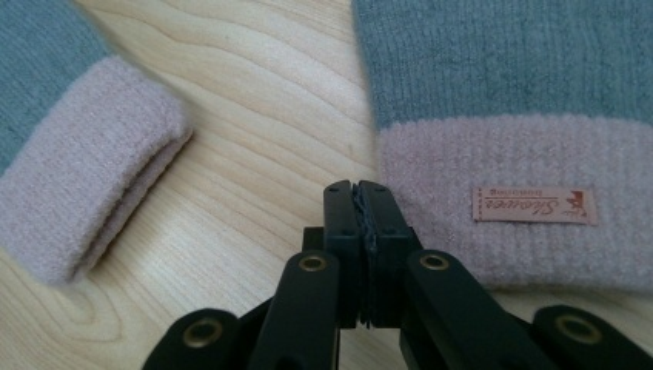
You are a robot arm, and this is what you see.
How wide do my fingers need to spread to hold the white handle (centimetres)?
not in frame

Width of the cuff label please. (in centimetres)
1.0

